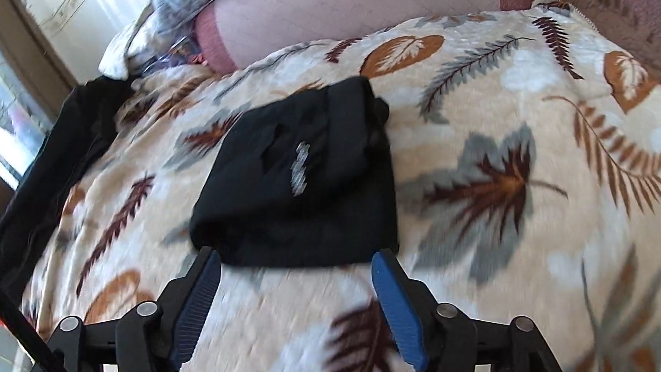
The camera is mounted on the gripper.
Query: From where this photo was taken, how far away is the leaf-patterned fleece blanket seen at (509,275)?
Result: Approximately 0.149 m.
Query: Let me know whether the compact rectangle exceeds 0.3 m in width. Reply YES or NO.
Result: NO.
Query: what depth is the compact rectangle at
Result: Approximately 0.223 m.
